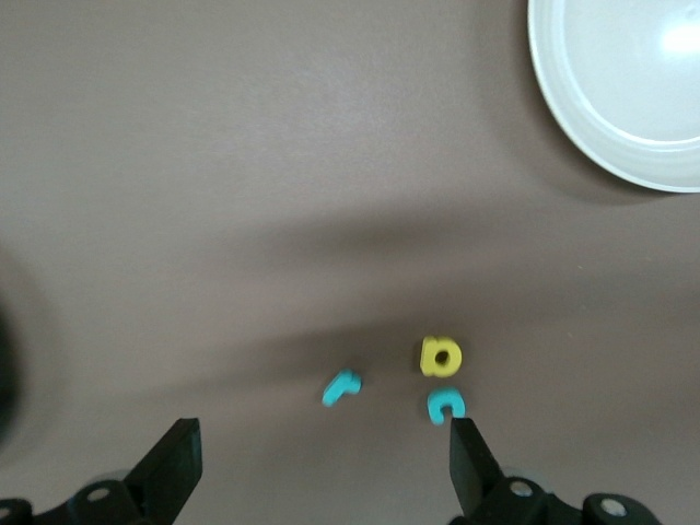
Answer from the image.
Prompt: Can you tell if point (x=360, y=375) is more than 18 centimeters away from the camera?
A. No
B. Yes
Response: B.

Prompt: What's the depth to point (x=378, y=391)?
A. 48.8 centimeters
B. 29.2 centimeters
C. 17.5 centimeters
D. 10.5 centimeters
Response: B.

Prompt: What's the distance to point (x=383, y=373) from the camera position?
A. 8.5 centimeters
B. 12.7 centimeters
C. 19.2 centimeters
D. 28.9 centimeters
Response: D.

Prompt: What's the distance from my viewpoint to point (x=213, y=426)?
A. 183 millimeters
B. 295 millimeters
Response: B.

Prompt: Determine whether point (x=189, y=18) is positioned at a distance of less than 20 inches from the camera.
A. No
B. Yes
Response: B.

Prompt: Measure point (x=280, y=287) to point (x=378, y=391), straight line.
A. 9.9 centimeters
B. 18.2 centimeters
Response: A.

